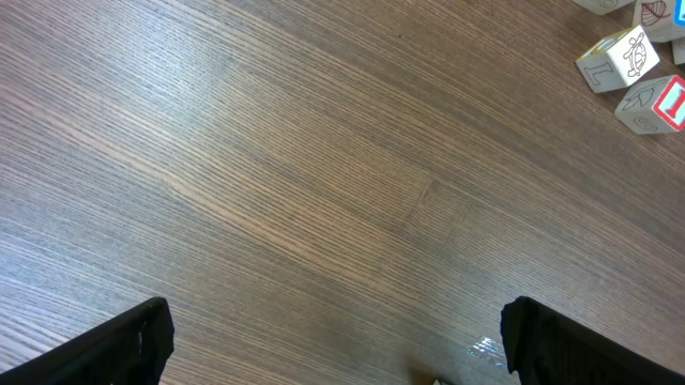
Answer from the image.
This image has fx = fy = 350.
To tow the plain pale cube at 622,57 toward the nearer side edge of the picture, do you pull it left?
no

For someone facing the lens head-on, which arm, right or left, could reach the plain pale cube at 622,57 without crossing their body?
left

If the gripper's shell got scuffed by the pale wooden cube at 650,110, which side, right or left in the camera's view, would the scuff most likely be on?
right

If I flick the pale wooden cube at 650,110 sideways toward whichever left-or-right border of the image is closest, does it go left or right?
right

